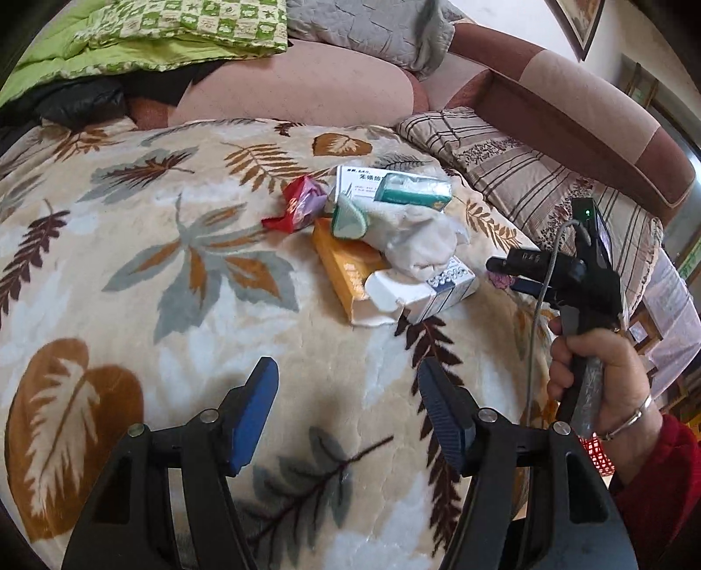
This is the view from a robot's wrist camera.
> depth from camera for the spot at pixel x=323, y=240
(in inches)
roughly 8.5 in
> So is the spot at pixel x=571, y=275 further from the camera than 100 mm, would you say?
yes
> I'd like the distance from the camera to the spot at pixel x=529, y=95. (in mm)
roughly 503 mm
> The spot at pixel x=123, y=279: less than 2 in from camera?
no
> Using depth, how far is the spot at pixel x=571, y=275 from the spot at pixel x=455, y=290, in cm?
roughly 10.8 cm
